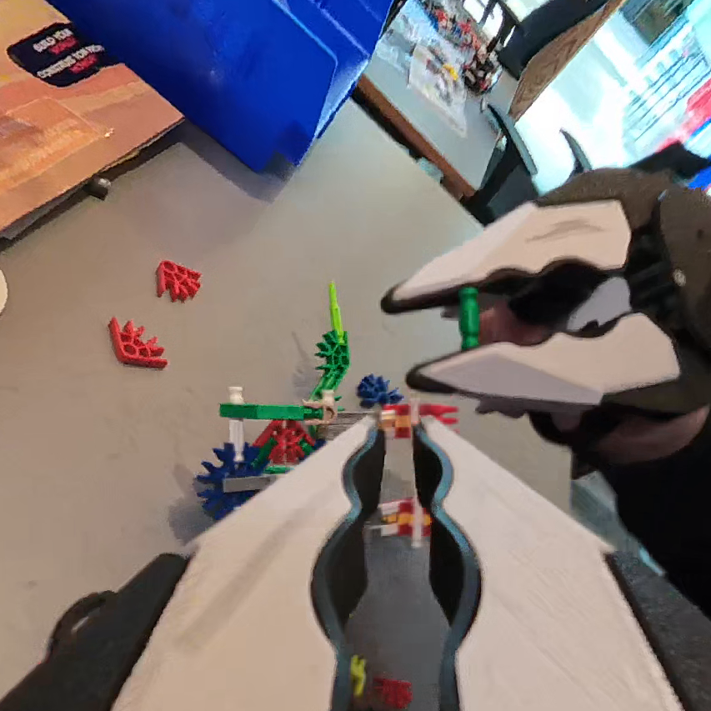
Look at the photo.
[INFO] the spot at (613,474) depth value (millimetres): 356
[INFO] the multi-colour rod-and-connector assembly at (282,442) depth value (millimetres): 320
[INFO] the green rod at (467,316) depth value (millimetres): 207
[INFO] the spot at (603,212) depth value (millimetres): 246
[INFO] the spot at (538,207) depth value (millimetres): 235
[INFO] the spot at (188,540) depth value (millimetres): 303
